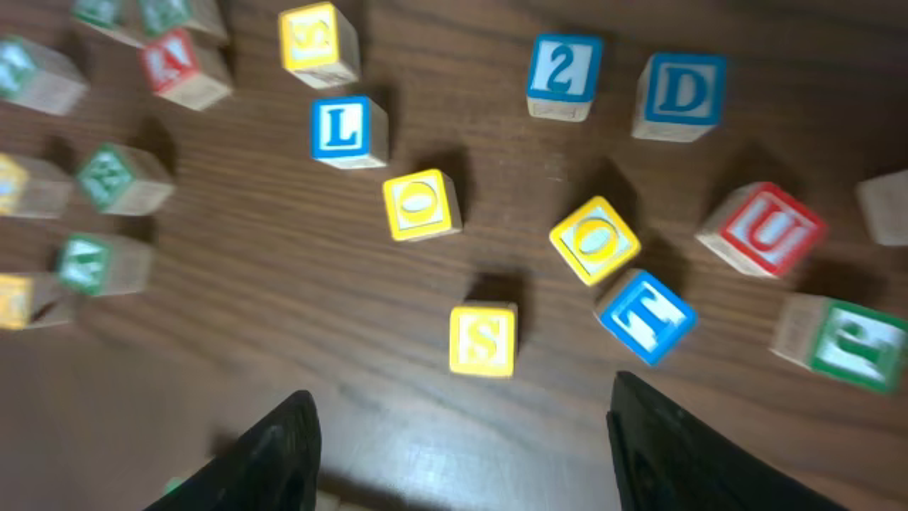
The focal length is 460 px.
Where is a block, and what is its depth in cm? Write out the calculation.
Pixel: (565, 54)
Opposite edges: (556, 120), (570, 36)
Size in pixels = sqrt((570 - 556)^2 + (120 - 36)^2) = 85 px
Real size ≈ 3.8 cm
Depth = focal length * real size / size in pixels = 460 * 3.8 / 85 = 20.6 cm
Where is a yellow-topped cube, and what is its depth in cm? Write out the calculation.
Pixel: (593, 240)
Opposite edges: (572, 213), (617, 269)
Size in pixels = sqrt((617 - 572)^2 + (269 - 213)^2) = 72 px
Real size ≈ 3.2 cm
Depth = focal length * real size / size in pixels = 460 * 3.2 / 72 = 20.4 cm
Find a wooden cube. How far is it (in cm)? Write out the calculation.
Pixel: (43, 83)
Opposite edges: (31, 108), (48, 48)
Size in pixels = sqrt((48 - 31)^2 + (108 - 48)^2) = 62 px
Real size ≈ 3.9 cm
Depth = focal length * real size / size in pixels = 460 * 3.9 / 62 = 28.9 cm
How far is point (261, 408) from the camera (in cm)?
27.1
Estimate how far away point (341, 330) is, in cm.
26.1
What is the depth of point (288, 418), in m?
0.082
